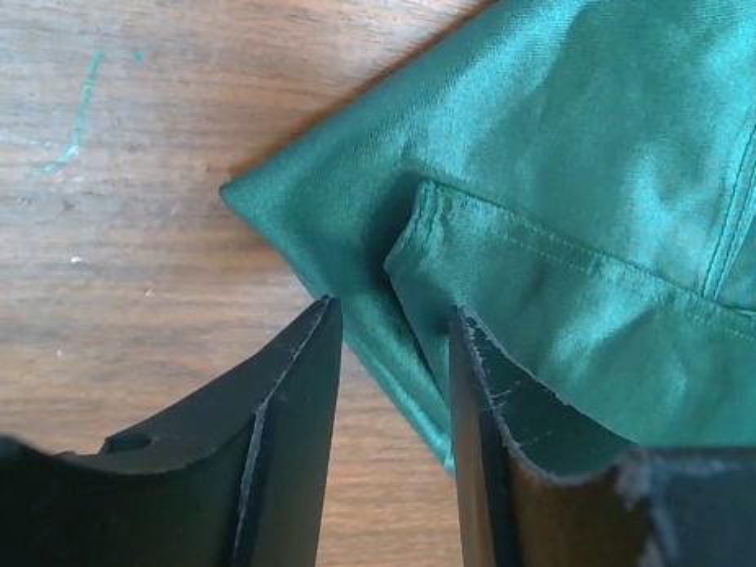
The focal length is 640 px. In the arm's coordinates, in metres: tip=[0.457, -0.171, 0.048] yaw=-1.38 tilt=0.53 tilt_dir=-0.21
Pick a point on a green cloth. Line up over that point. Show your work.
Green cloth: pixel (667, 164)
Spot straight below the gripper: (379, 282)
Error right in the picture ≈ 0.085 m
Error up in the picture ≈ 0.025 m
Picture right, in the arm's axes = (cos(yaw), sin(yaw)) = (cos(-1.38), sin(-1.38)) = (0.190, -0.982)
Picture up, in the arm's axes = (-sin(yaw), cos(yaw)) = (0.982, 0.190)
Move = error right · picture right + error up · picture up = 0.085 · (0.190, -0.982) + 0.025 · (0.982, 0.190) = (0.041, -0.079) m
Goal = tip + move = (0.457, -0.171) + (0.041, -0.079) = (0.498, -0.250) m
Length of the move = √(0.041² + (-0.079)²) = 0.089 m
Lined up already (within 0.02 m)? 0.089 ≥ 0.02, so no
